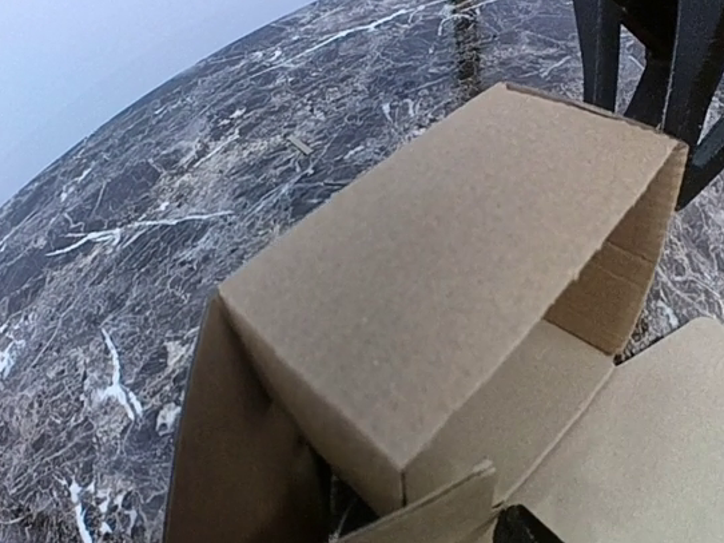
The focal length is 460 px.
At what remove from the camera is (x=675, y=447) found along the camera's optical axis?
14.1 centimetres

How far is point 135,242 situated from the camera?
0.281 meters

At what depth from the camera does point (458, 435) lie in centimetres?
16.4

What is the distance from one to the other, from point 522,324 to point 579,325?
0.114 meters

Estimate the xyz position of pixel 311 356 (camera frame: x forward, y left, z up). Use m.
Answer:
(0.081, 0.009, -0.015)

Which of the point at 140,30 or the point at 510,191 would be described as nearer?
the point at 510,191

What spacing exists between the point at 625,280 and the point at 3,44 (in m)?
0.550

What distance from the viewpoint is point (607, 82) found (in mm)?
134

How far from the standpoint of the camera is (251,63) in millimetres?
420

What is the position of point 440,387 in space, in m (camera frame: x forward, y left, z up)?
(0.072, -0.013, -0.019)

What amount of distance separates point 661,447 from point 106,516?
24.1 centimetres

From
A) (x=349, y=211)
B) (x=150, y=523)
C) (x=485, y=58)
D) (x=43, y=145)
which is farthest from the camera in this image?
(x=43, y=145)

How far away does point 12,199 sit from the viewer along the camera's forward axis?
386 mm

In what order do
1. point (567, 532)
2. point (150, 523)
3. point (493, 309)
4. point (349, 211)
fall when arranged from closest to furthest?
point (493, 309) → point (349, 211) → point (567, 532) → point (150, 523)

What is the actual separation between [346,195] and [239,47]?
1.451 ft

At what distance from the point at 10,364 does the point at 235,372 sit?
0.256 m

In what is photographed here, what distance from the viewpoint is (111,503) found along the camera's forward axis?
17.2cm

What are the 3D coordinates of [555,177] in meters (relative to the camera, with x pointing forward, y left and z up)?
(0.093, -0.042, 0.021)

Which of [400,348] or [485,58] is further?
[485,58]

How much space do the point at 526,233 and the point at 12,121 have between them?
527 millimetres

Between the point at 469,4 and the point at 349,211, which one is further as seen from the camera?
the point at 469,4

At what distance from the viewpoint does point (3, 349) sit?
251mm

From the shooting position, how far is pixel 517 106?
0.112 m
